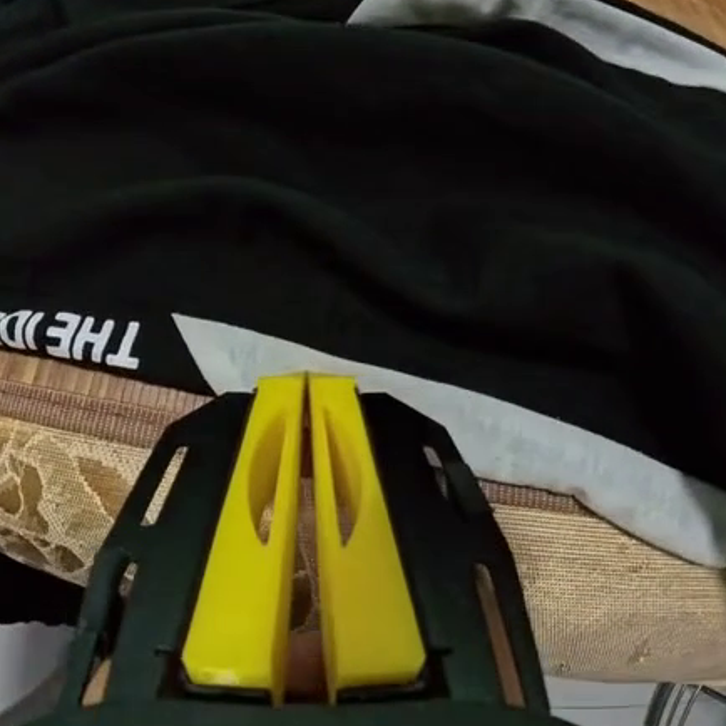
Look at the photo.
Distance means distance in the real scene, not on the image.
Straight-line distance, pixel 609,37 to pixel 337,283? 27.3cm
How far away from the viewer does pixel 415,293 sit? 20.2cm
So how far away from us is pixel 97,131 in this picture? 24.2cm
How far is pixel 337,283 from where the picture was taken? 21.2cm
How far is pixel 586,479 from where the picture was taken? 17.7cm
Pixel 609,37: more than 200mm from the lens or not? yep
